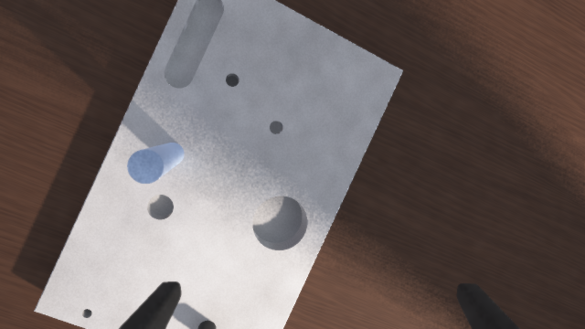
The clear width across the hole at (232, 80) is 0.6 cm.
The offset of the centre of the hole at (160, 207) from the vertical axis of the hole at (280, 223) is 5.9 cm.
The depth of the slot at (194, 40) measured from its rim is 0.6 cm.
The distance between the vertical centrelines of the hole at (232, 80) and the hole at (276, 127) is 3.1 cm.
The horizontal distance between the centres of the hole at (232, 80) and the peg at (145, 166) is 4.6 cm.
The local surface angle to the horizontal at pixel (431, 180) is 0 degrees.
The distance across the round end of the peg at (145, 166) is 1.1 cm.
